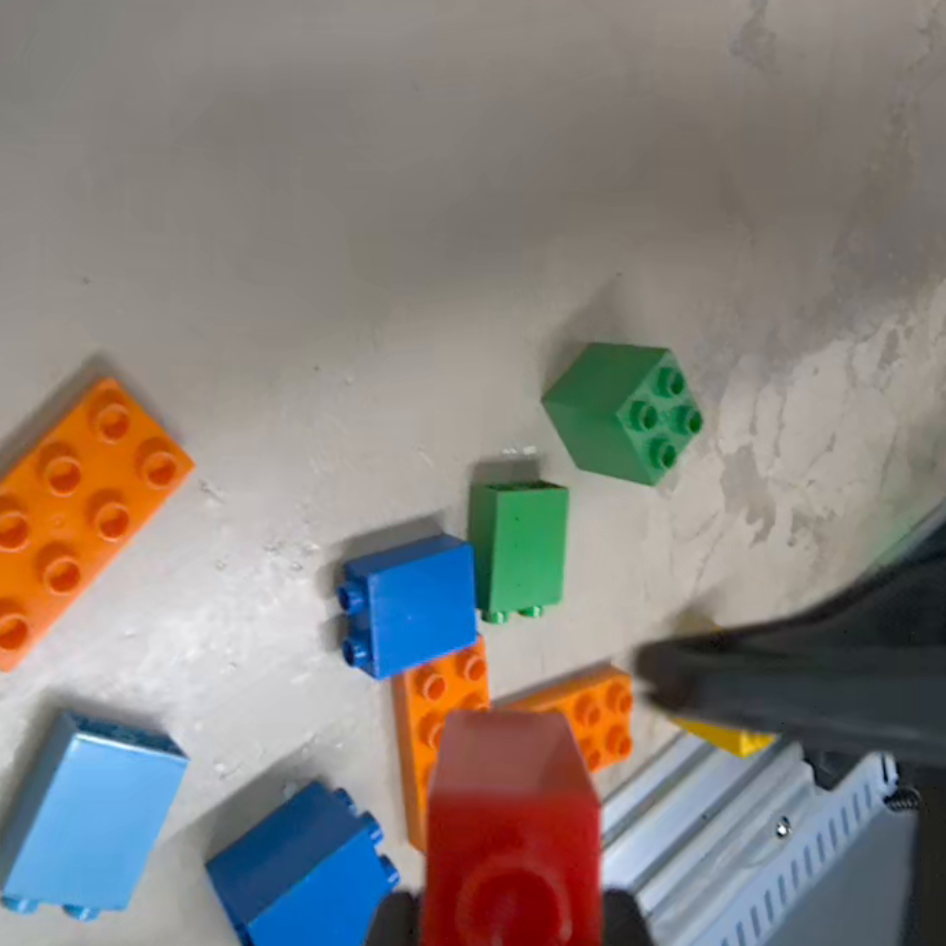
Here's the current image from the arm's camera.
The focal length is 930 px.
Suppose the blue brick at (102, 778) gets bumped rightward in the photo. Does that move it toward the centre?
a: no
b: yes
b
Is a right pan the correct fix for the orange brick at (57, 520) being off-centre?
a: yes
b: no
b
